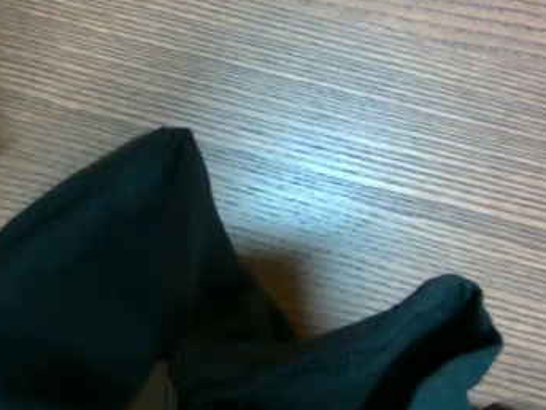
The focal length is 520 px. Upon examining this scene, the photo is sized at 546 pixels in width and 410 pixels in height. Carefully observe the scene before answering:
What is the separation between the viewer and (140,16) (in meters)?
0.258

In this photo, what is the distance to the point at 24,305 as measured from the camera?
241 mm

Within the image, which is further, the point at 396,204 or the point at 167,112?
the point at 396,204

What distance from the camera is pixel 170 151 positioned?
0.254 metres

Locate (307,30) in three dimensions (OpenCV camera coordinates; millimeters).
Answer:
(17, -90, 273)

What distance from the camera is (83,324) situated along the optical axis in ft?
0.811

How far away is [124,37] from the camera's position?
0.256m

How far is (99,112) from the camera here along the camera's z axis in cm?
25.4

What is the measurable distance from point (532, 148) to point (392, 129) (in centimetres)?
7.5

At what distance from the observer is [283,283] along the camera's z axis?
0.890ft

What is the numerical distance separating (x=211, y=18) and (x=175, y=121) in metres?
0.057

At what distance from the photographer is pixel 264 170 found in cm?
26.9

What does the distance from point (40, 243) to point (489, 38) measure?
254 millimetres

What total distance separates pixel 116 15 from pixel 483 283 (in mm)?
236

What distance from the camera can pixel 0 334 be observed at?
0.239 m

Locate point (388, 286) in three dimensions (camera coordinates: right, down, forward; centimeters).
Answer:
(5.8, 4.3, 28.1)

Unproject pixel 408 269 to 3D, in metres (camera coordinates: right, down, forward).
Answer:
(0.069, 0.033, 0.283)

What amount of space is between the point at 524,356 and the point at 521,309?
2.5cm

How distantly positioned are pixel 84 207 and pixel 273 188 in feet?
0.315

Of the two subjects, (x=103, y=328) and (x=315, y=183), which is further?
(x=315, y=183)

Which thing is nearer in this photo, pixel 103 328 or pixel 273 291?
pixel 103 328
